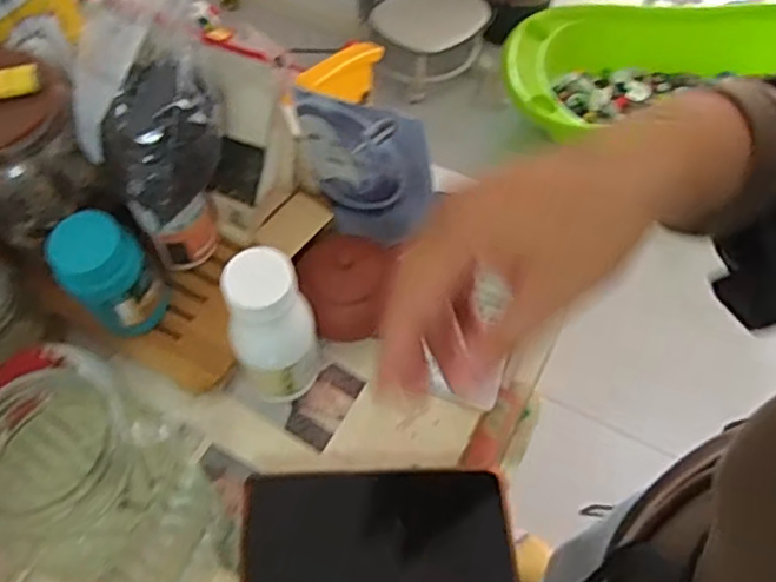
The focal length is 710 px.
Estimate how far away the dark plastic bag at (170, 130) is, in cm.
44.0
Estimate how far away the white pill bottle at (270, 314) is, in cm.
45.0
